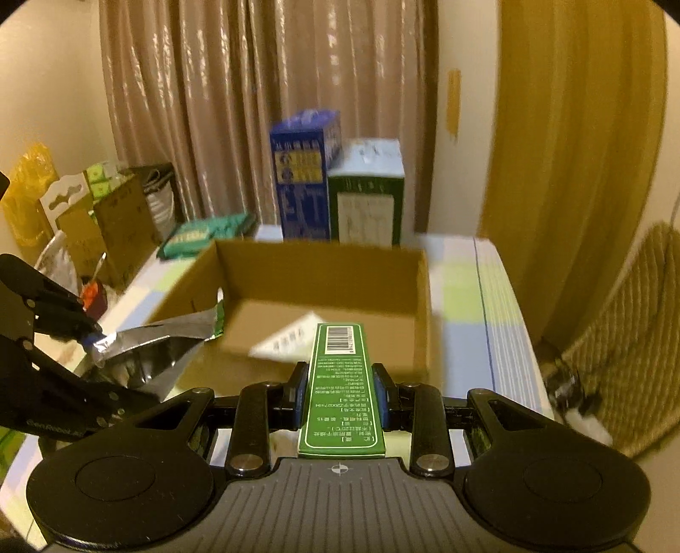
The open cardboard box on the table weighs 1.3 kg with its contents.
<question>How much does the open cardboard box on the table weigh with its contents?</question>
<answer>It weighs 1.3 kg with its contents.</answer>
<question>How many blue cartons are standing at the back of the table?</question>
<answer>There is one blue carton standing there.</answer>
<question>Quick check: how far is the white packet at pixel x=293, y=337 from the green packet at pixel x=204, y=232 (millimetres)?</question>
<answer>385 mm</answer>
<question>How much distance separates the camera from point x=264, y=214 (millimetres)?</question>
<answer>1579 mm</answer>
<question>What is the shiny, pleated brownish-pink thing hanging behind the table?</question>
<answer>It is a curtain.</answer>
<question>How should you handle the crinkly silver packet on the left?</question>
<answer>Grip it gently and keep it upright, so that it doesn't tear or spill anything that may be inside.</answer>
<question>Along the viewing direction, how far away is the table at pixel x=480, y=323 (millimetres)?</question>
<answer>492 mm</answer>
